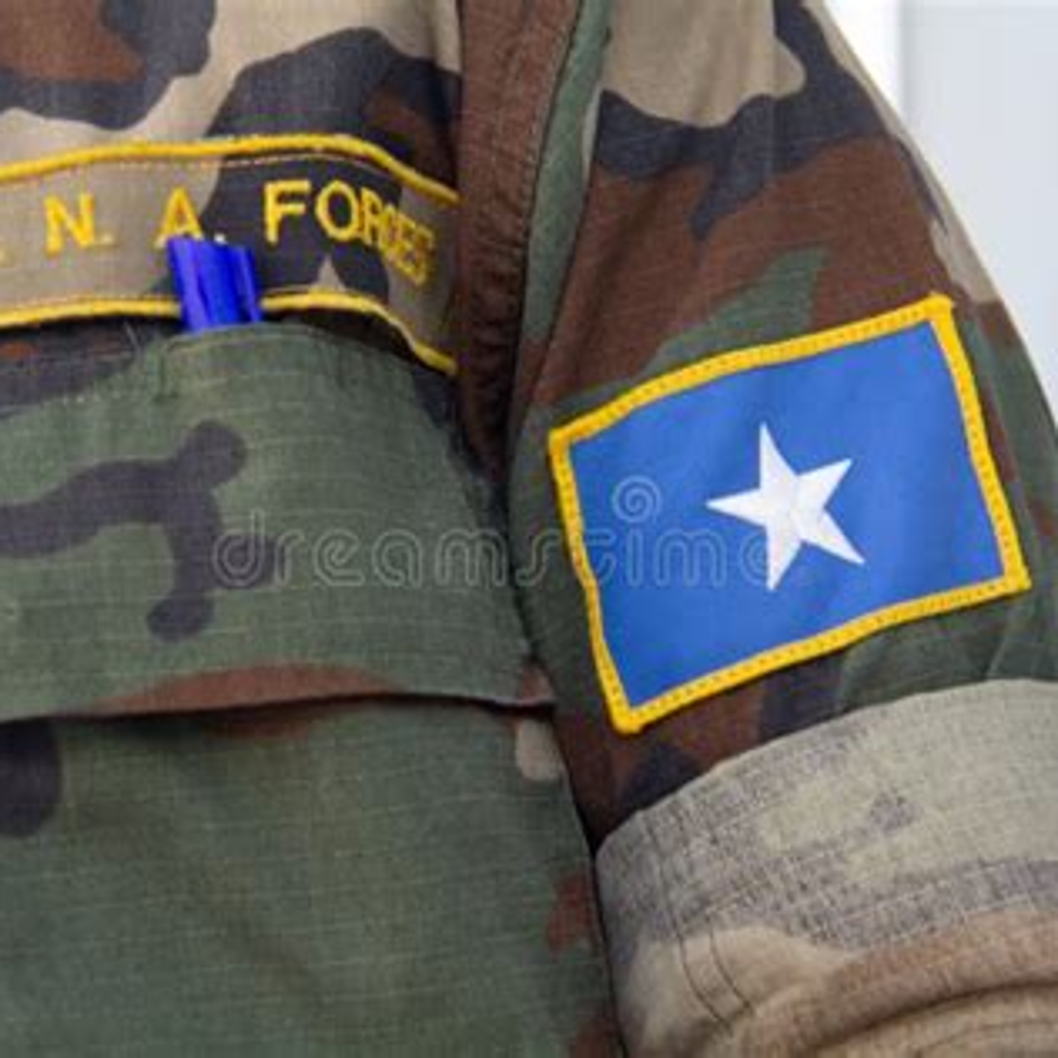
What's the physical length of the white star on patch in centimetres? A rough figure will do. 3
